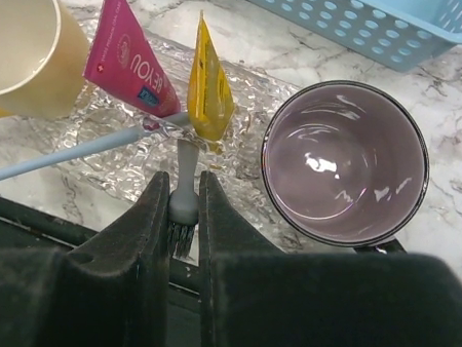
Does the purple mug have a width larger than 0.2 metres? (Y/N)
N
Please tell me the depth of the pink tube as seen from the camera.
roughly 0.193 metres
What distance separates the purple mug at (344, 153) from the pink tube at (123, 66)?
roughly 0.181 metres
